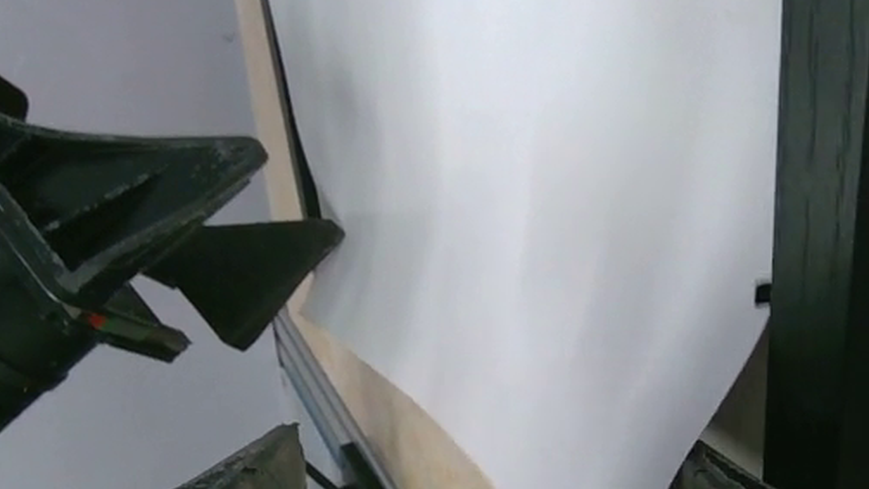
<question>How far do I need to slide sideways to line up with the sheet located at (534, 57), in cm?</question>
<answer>Just about 1.4 cm right.</answer>
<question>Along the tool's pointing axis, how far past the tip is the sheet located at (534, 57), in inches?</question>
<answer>Close to 3.6 in.</answer>
